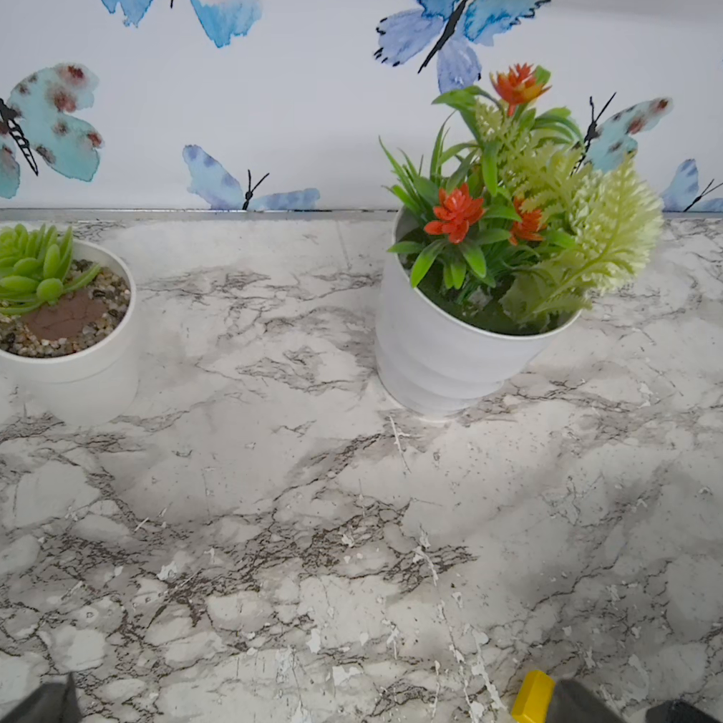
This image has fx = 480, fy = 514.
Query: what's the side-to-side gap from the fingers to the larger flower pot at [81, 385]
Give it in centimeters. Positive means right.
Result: -13.6
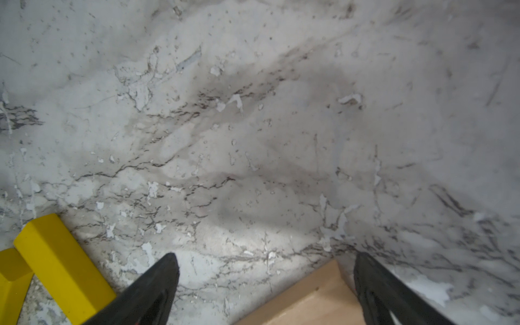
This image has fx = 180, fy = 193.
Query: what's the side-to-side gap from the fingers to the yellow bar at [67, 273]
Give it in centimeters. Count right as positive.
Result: -13.9
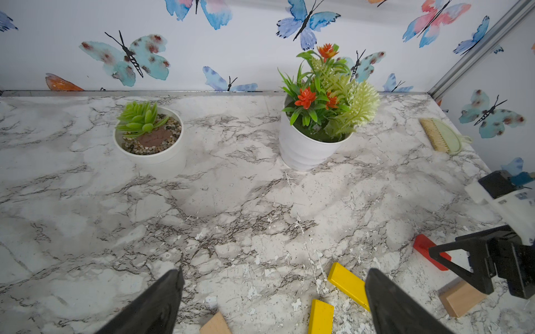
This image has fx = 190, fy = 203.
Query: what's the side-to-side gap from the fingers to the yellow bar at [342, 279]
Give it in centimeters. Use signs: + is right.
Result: +11.7
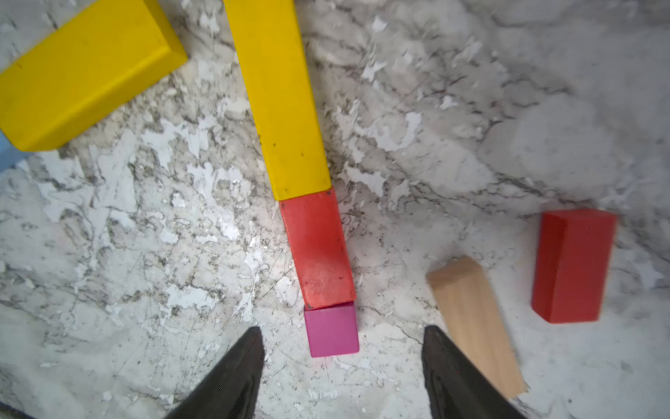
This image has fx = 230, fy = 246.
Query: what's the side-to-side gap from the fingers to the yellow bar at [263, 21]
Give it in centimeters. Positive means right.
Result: -3.3
